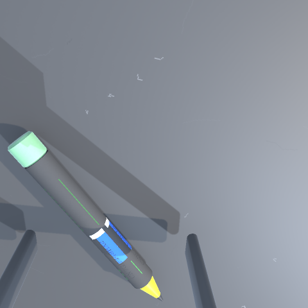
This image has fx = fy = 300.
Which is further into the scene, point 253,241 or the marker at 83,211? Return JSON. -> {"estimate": "point 253,241"}
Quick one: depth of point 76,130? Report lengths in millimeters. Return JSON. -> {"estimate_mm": 126}
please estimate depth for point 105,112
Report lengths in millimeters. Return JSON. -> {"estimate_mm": 123}
